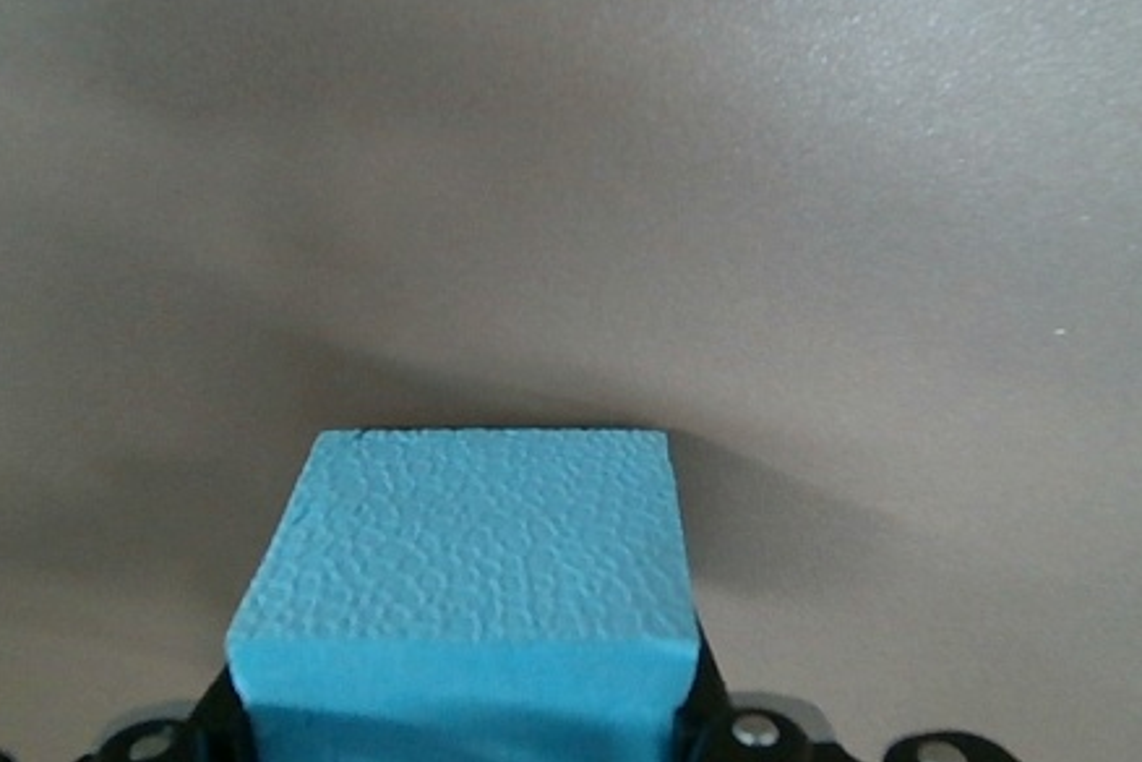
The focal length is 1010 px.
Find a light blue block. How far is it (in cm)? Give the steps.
Location: (465, 635)
Edge pixels: (230, 660), (697, 660)
Size in the image = 697 − 230 = 467 px
True size ≈ 5.7 cm
Distance from the camera = focal length × true size / size in the image = 1010 × 5.7 / 467 = 12.3 cm
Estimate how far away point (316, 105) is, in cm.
16.0
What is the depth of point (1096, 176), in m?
0.157
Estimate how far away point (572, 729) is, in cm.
12.4
